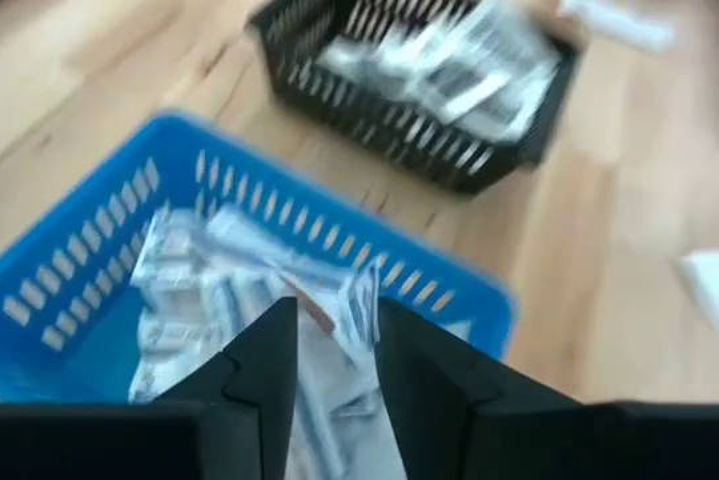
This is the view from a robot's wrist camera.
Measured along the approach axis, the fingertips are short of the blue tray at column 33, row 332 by 1.6 in.
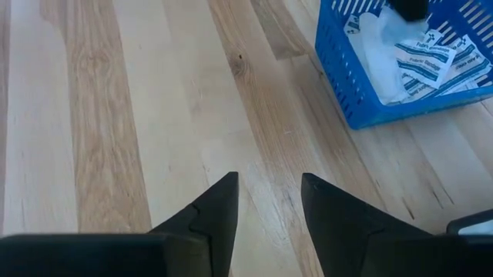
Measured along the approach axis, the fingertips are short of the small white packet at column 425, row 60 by 4.4 in.
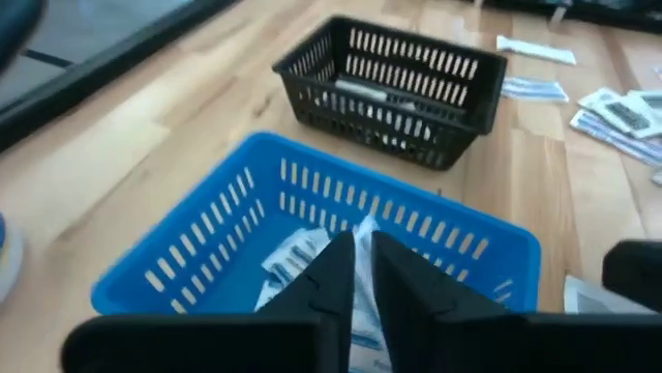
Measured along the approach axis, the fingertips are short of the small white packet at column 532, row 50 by 13.0 in.
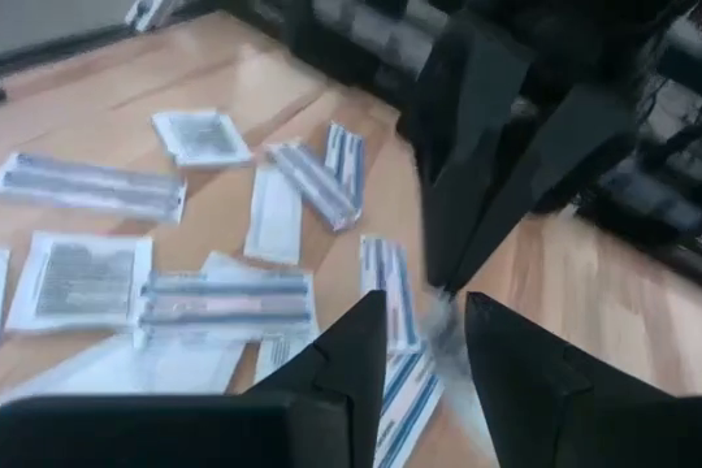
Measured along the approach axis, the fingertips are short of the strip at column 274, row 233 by 6.3 in.
